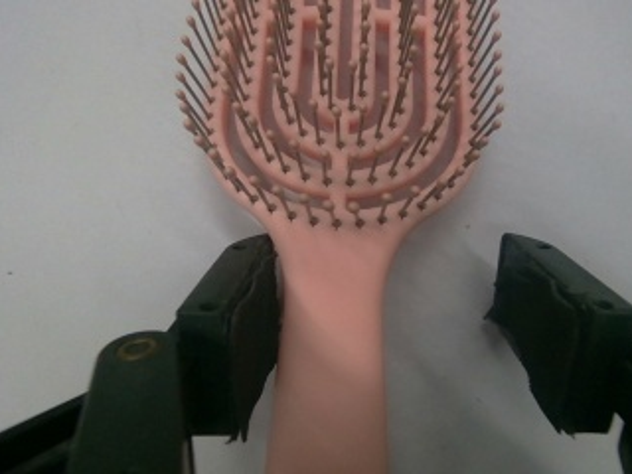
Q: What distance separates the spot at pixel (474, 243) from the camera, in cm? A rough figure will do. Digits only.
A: 11
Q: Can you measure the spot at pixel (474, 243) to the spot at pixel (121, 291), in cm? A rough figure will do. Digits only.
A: 9
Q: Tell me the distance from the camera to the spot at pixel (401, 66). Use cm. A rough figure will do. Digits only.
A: 9
